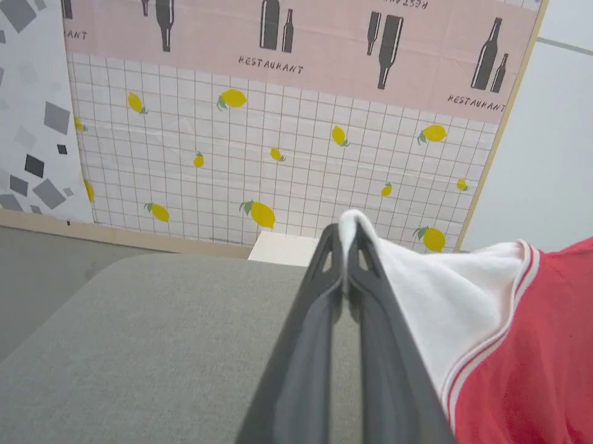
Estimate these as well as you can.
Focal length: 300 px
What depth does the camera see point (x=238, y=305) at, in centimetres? 42.8 centimetres
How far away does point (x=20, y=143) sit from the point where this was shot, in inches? 39.3 inches
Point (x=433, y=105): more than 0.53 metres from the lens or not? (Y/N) Y
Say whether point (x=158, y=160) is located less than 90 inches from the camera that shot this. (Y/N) Y
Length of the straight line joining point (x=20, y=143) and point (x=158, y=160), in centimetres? 43.9 centimetres
